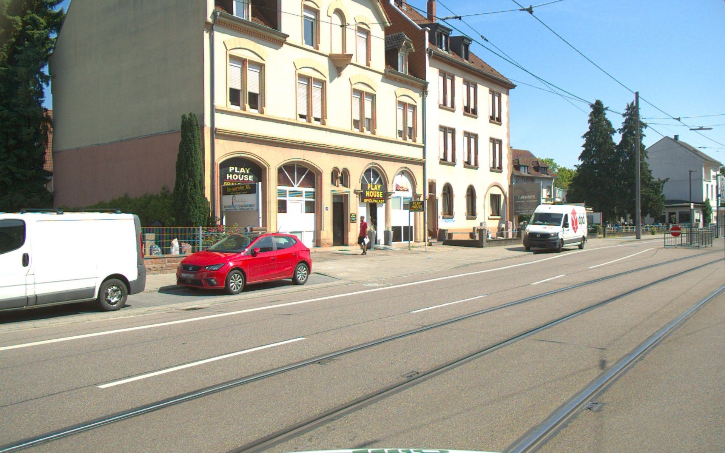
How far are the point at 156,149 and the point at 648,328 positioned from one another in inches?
856

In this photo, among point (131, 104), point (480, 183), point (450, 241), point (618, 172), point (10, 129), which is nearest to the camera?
point (131, 104)

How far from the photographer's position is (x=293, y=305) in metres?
13.4

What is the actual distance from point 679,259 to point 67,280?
23.8m

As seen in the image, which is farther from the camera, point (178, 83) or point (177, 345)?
point (178, 83)

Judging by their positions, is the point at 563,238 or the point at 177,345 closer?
the point at 177,345

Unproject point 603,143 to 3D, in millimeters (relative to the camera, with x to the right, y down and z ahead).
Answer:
(30587, -9820, 79233)

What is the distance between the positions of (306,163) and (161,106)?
22.2ft

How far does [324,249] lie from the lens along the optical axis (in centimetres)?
2941

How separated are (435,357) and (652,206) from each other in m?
78.1

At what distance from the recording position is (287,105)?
2749 cm

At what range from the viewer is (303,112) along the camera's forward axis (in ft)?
93.9

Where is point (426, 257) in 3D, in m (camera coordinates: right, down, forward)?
(2.75, 1.53, 28.58)

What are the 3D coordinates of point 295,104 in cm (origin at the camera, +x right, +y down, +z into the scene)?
(-334, -517, 2788)

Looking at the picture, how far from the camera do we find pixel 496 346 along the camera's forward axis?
795 cm

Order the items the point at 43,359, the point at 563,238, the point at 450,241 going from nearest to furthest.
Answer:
the point at 43,359, the point at 563,238, the point at 450,241

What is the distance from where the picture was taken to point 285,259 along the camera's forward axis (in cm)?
1691

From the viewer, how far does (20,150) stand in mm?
31158

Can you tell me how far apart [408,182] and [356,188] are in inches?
206

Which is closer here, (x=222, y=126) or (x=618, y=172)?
(x=222, y=126)

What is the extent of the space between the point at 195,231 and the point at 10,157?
14.4 metres

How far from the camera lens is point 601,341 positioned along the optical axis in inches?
319

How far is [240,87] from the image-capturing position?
83.8ft
